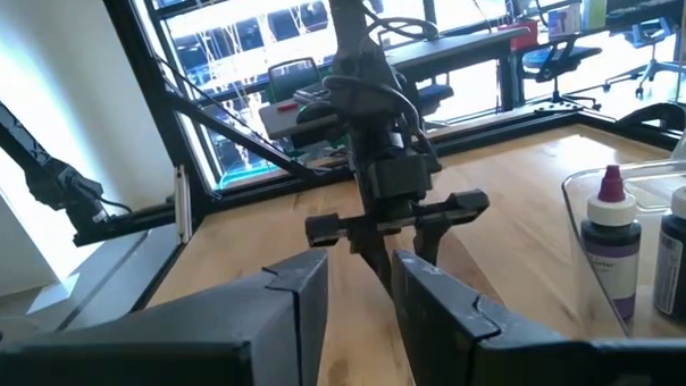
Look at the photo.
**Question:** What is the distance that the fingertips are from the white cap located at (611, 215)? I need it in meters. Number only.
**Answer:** 0.232

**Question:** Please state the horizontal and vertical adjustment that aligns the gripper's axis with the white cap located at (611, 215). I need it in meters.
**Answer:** right: 0.183, then down: 0.041

